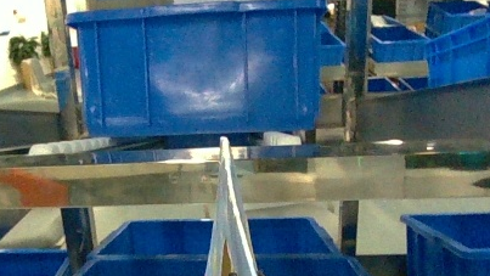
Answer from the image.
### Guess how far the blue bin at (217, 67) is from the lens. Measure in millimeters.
Approximately 664 millimeters.

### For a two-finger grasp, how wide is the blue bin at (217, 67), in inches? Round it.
Approximately 7 inches.

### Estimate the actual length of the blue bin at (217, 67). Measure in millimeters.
Approximately 324 millimeters.

